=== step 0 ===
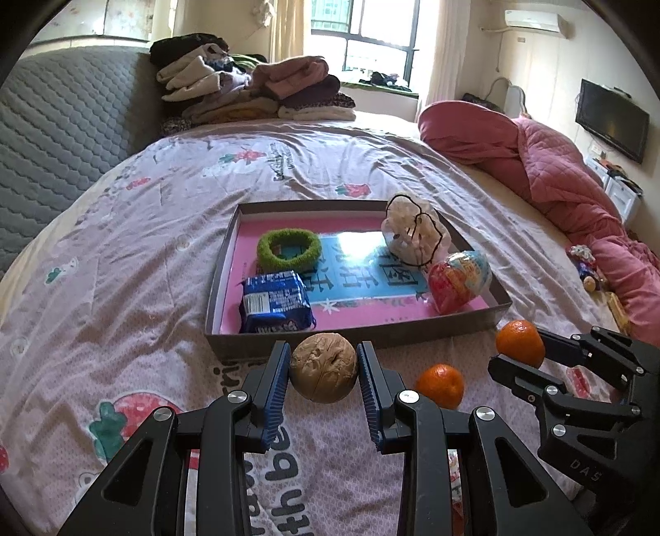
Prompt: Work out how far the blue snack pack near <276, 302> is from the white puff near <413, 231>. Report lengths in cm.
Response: 20.1

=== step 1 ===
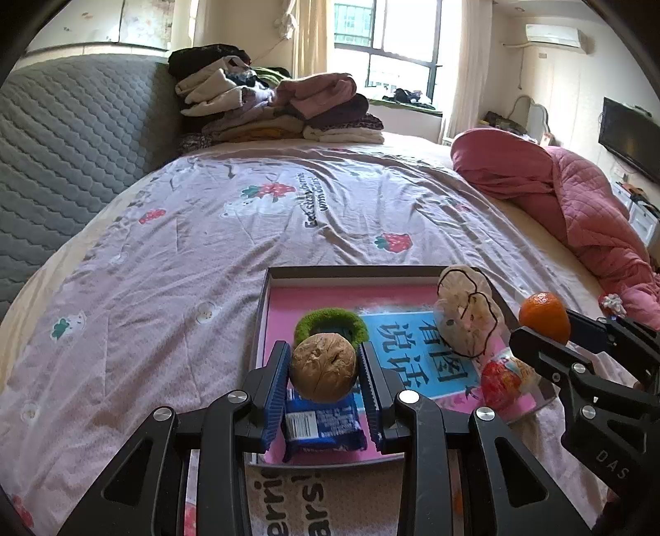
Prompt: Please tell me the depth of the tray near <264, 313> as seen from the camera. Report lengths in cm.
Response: 26.9

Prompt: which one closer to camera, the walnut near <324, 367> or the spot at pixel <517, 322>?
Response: walnut near <324, 367>

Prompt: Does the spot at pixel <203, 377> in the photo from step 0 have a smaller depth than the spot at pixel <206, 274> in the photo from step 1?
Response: yes

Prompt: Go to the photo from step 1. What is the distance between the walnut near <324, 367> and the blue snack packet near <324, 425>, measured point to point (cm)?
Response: 9.5

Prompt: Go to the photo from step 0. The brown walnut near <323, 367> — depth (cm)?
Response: 10.4

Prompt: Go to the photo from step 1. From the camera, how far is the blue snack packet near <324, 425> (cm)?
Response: 16.8

